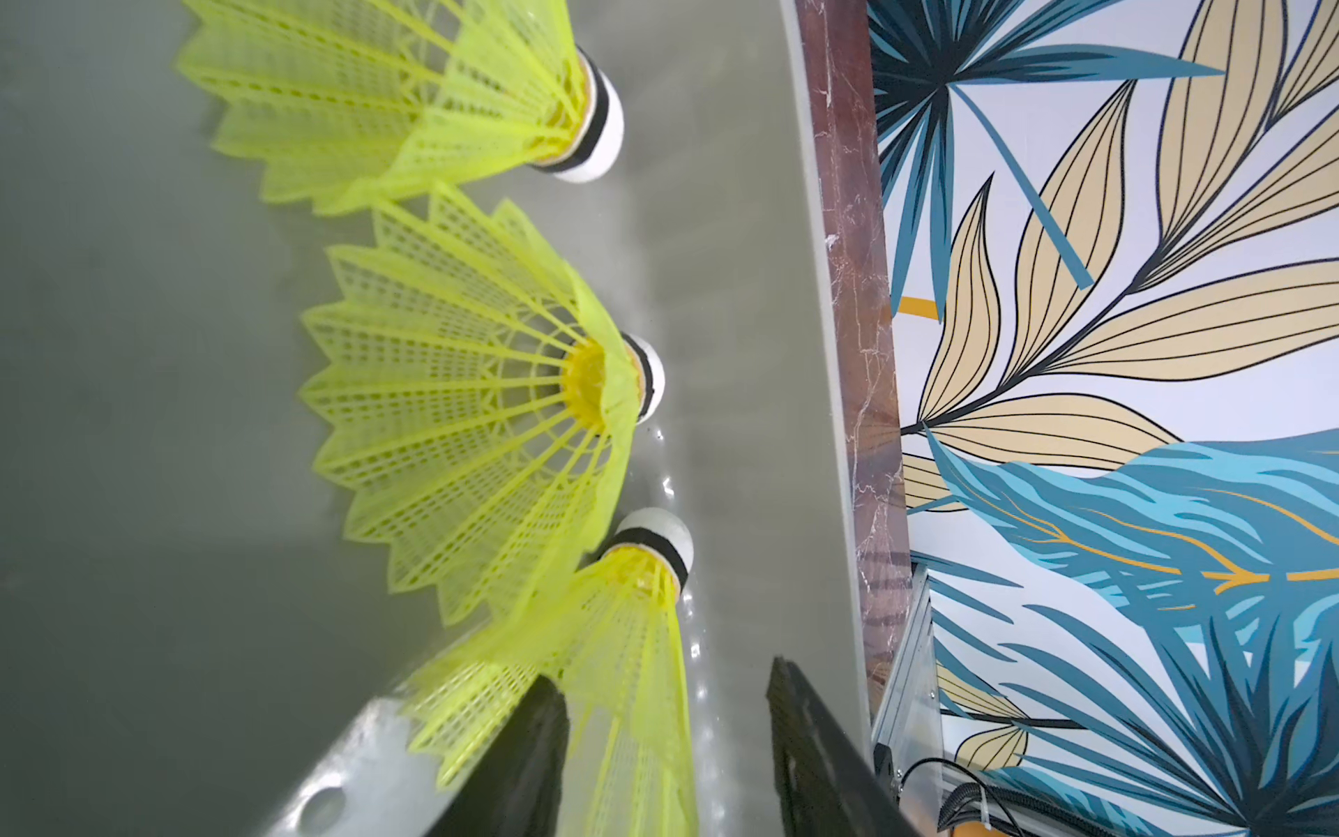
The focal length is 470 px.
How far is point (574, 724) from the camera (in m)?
0.12
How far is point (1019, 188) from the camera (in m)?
0.39
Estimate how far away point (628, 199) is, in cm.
14.2
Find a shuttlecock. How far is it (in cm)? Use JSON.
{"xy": [300, 59], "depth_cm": 8.1}
